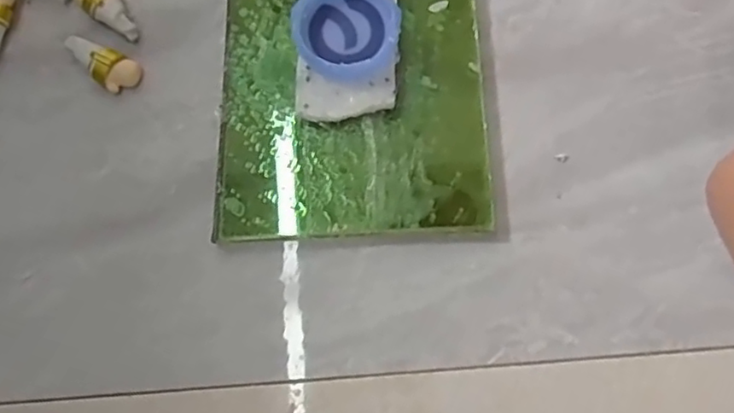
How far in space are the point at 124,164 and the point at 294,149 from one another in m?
0.04

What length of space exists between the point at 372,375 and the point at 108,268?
0.233 feet

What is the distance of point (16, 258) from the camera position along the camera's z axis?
0.524 ft

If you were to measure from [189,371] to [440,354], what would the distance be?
2.42 inches

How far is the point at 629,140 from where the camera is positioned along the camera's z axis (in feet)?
0.52

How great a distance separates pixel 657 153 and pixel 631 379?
0.06 meters

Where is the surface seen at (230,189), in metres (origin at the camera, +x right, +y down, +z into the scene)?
(-0.034, -0.004, 0.157)

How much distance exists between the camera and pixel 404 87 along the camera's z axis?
0.16 metres

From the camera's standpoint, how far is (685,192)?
0.514 feet

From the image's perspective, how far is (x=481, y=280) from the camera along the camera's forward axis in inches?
6.10

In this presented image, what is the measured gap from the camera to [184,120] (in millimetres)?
165

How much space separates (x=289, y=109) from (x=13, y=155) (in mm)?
73

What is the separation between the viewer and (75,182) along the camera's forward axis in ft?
0.53

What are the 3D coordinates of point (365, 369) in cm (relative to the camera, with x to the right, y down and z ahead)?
(0.0, 3.9, 15.2)

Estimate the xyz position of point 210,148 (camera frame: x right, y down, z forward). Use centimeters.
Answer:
(-4.1, -1.5, 16.3)

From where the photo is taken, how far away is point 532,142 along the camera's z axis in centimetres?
16.0

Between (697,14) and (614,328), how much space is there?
0.285ft

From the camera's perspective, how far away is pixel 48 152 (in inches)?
6.45
